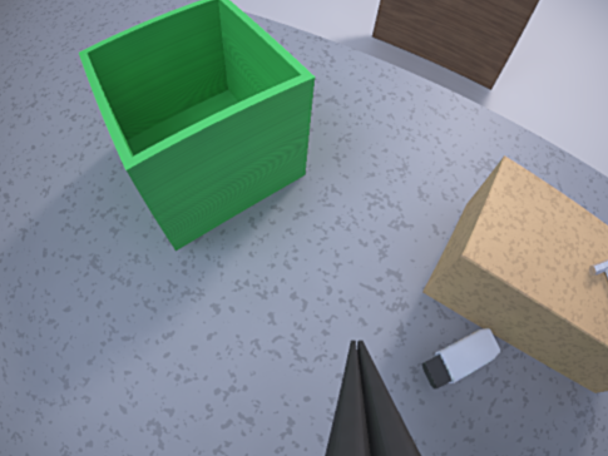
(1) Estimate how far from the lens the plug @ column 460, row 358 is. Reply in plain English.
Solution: That's 18.7 cm.
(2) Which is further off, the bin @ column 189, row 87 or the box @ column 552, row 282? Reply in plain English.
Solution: The bin is more distant.
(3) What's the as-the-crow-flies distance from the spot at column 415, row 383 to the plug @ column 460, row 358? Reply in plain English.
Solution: 2.8 cm or so.
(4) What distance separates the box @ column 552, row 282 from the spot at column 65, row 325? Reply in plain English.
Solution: They're about 27.1 cm apart.
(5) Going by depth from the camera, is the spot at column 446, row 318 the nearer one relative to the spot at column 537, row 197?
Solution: No.
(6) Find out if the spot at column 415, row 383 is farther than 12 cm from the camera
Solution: Yes.
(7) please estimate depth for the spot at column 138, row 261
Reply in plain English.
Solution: I'd estimate 21.6 cm.
